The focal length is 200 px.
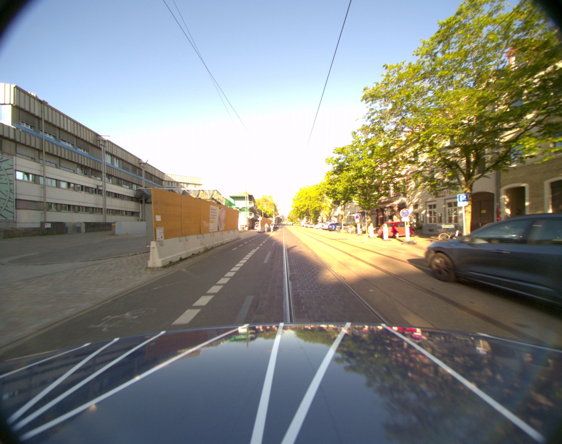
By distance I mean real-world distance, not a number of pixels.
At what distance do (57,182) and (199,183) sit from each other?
37.1 metres

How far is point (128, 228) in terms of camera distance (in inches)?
943

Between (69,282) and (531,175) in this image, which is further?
(531,175)

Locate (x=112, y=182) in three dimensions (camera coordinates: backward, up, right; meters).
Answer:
(-34.79, 7.35, -29.91)

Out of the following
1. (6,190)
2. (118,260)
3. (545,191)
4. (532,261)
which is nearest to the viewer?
(532,261)

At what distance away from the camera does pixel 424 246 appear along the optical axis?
13.5m

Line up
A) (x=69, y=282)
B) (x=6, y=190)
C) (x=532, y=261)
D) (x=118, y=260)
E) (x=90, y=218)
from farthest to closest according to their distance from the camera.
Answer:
(x=90, y=218), (x=6, y=190), (x=118, y=260), (x=69, y=282), (x=532, y=261)

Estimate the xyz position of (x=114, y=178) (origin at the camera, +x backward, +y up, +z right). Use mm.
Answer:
(-35494, 8196, -30153)

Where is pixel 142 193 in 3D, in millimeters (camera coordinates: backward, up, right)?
(-42287, 6517, -29840)

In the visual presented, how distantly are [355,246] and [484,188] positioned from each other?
10.7 meters

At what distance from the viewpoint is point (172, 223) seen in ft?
28.1

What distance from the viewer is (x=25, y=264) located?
27.2 feet

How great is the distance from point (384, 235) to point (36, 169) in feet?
122

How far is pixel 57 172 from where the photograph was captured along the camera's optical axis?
24.6m

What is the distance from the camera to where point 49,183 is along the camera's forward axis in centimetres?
2404

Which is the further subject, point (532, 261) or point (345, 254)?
point (345, 254)

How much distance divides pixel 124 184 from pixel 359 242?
43.7 m

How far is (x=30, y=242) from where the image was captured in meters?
15.4

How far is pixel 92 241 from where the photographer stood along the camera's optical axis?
54.9 feet

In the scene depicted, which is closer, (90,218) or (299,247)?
(299,247)

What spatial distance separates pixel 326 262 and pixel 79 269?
9.79 m

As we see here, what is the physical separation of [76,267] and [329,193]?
32445mm

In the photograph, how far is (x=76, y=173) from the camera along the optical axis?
90.8 ft
